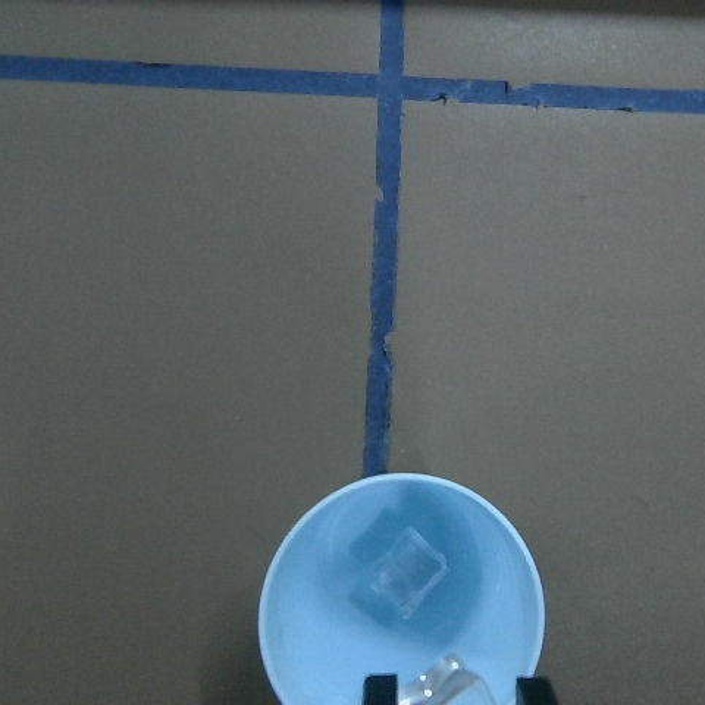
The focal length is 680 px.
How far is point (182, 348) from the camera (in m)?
0.266
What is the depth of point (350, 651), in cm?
23.0
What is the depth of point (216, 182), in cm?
27.0
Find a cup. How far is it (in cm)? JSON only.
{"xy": [406, 579], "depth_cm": 25.3}
